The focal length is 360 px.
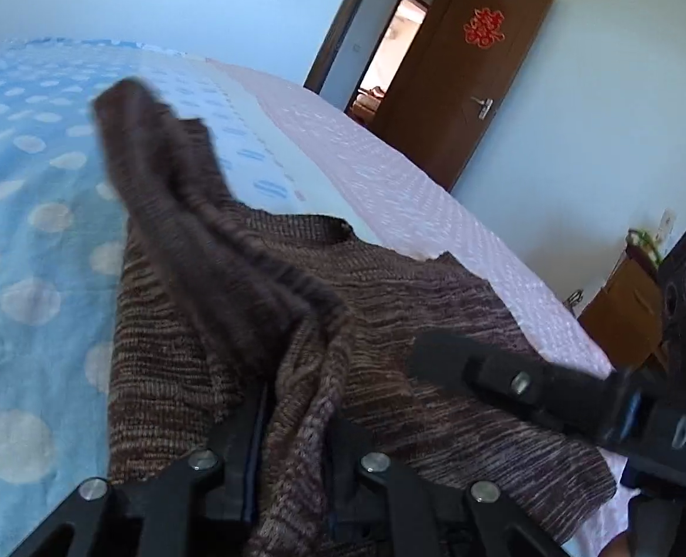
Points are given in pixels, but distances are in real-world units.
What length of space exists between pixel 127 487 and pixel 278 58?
7.723 ft

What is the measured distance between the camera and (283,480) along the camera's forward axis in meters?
0.077

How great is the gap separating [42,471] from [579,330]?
2.054 ft

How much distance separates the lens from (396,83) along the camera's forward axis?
2.597 metres

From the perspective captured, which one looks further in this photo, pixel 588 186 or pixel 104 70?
pixel 588 186

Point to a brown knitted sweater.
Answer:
(419, 325)

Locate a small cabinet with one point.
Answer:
[624, 313]

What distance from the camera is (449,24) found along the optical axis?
2.147 metres

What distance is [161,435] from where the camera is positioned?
0.315 feet

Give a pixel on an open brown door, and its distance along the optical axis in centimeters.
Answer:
(483, 78), 201.3 centimeters

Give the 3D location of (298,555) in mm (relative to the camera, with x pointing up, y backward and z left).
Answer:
(-66, -68, 8)

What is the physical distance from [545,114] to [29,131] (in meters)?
2.379

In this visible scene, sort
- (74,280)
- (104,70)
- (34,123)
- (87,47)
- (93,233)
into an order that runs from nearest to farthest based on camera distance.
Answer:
(74,280)
(93,233)
(34,123)
(104,70)
(87,47)

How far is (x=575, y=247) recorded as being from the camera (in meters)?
1.713

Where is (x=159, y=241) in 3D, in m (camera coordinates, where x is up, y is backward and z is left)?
(0.015, -0.122, 0.068)

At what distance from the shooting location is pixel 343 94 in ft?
13.131

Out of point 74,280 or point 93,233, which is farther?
point 93,233

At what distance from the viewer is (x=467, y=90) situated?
212.4cm

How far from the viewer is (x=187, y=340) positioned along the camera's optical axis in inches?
4.81

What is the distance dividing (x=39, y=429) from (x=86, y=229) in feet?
0.425
